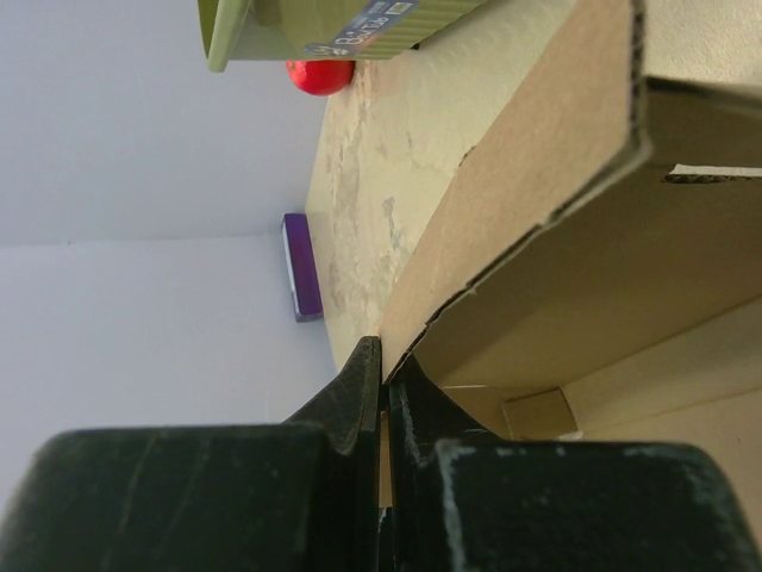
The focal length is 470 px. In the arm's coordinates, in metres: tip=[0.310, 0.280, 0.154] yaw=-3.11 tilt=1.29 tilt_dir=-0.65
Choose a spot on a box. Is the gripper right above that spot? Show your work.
Box: at (578, 291)
Where the gripper would land: (581, 325)
Gap right in the image ~ 0.014 m
Gap up in the image ~ 0.018 m
Image right, in the arm's axes = (cos(yaw), sin(yaw)) = (cos(-3.11), sin(-3.11)) = (-1.000, -0.032)
Image up, in the arm's axes = (-sin(yaw), cos(yaw)) = (0.032, -1.000)
Move = gap right * image right + gap up * image up = 0.014 * (-1.000, -0.032) + 0.018 * (0.032, -1.000) = (-0.013, -0.018) m
Goal = tip + move = (0.310, 0.280) + (-0.013, -0.018) = (0.297, 0.262) m
Length of the move = sqrt((-0.013)**2 + (-0.018)**2) = 0.022 m
Lined up (within 0.02 m)? 0.022 >= 0.02, so no
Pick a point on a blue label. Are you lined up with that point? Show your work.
Blue label: at (339, 47)
Where the gripper would land: (581, 325)
Gap right in the image ~ -0.212 m
Gap up in the image ~ 0.147 m
Image right, in the arm's axes = (cos(yaw), sin(yaw)) = (cos(-3.11), sin(-3.11)) = (-1.000, -0.032)
Image up, in the arm's axes = (-sin(yaw), cos(yaw)) = (0.032, -1.000)
Move = gap right * image right + gap up * image up = -0.212 * (-1.000, -0.032) + 0.147 * (0.032, -1.000) = (0.217, -0.140) m
Goal = tip + move = (0.310, 0.280) + (0.217, -0.140) = (0.527, 0.140) m
Length of the move = sqrt(0.217**2 + (-0.140)**2) = 0.258 m
Lined up (within 0.02 m)? 0.258 >= 0.02, so no
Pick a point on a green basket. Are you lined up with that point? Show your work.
Green basket: at (239, 29)
Where the gripper would land: (581, 325)
Gap right in the image ~ -0.158 m
Gap up in the image ~ 0.135 m
Image right, in the arm's axes = (cos(yaw), sin(yaw)) = (cos(-3.11), sin(-3.11)) = (-1.000, -0.032)
Image up, in the arm's axes = (-sin(yaw), cos(yaw)) = (0.032, -1.000)
Move = gap right * image right + gap up * image up = -0.158 * (-1.000, -0.032) + 0.135 * (0.032, -1.000) = (0.162, -0.130) m
Goal = tip + move = (0.310, 0.280) + (0.162, -0.130) = (0.472, 0.150) m
Length of the move = sqrt(0.162**2 + (-0.130)**2) = 0.208 m
Lined up (within 0.02 m)? 0.208 >= 0.02, so no
